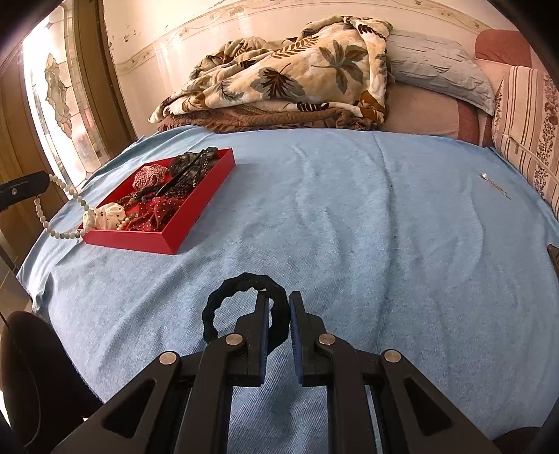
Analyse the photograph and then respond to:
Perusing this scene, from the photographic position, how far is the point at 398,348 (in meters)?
0.127

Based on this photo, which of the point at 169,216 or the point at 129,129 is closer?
the point at 169,216

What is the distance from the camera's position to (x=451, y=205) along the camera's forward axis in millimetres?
229

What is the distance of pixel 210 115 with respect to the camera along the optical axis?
62.3cm

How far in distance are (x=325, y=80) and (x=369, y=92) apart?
12.0cm

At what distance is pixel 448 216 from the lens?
215 millimetres

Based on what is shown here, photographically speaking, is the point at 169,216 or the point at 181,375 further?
the point at 169,216

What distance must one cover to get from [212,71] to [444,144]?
2.882 ft

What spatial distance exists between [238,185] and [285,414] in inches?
12.16

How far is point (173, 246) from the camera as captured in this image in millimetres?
230

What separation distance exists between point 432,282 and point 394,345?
2.95 inches

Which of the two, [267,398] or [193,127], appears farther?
[193,127]

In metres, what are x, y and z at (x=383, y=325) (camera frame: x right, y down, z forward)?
(0.083, 0.065, 0.143)

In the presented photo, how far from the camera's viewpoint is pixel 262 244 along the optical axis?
0.227 metres

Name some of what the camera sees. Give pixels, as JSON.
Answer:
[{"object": "black braided hair tie", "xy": [241, 285]}]

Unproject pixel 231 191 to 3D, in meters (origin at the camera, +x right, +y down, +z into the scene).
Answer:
(-0.068, -0.077, 0.320)

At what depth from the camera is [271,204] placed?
280mm

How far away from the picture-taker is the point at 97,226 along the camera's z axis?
25.5cm
